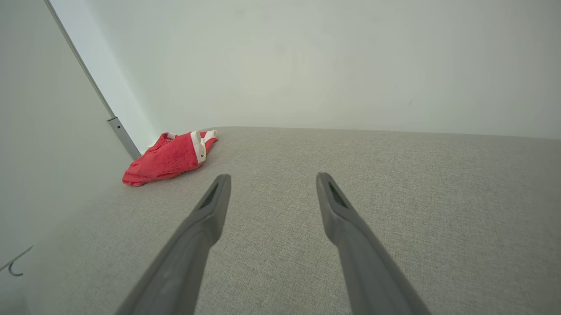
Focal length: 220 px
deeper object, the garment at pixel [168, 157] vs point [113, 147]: Point [113, 147]
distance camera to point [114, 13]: 79.5 centimetres
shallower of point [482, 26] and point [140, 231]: Point [140, 231]
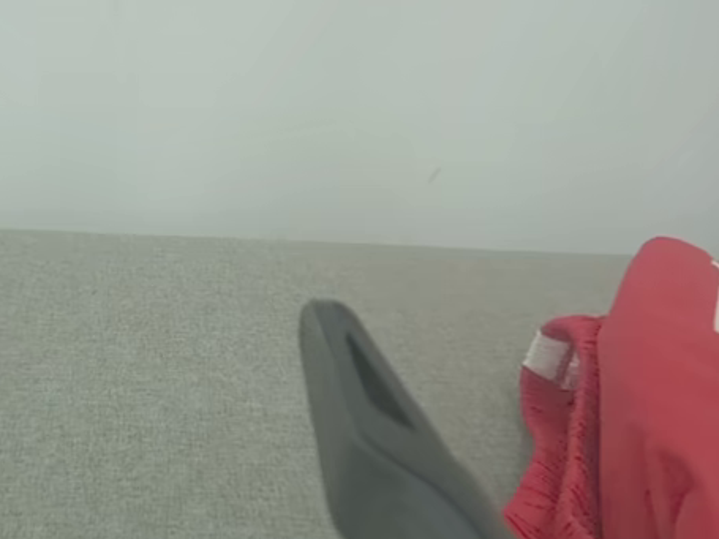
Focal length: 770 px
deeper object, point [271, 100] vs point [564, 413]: Point [271, 100]
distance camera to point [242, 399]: 31.1 centimetres
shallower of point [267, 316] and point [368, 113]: Point [267, 316]
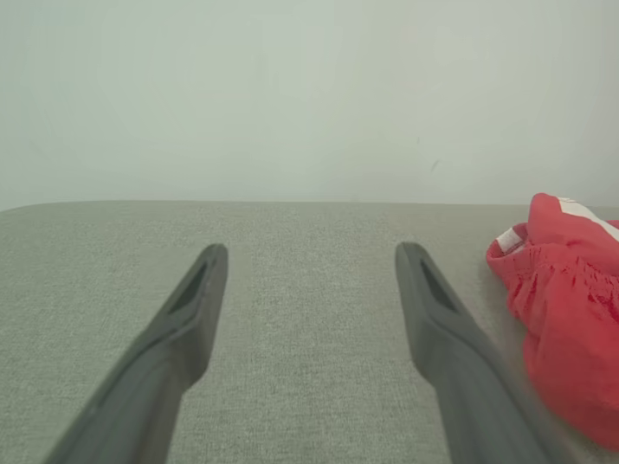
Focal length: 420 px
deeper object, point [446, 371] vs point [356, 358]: Point [356, 358]
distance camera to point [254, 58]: 57.4 centimetres
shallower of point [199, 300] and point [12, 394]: Point [199, 300]
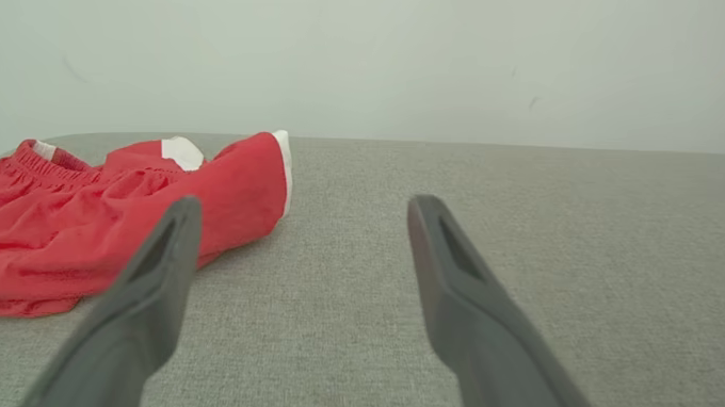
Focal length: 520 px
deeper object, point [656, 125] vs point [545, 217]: Point [656, 125]
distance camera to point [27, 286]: 25.0 centimetres
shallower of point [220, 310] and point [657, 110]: Point [220, 310]
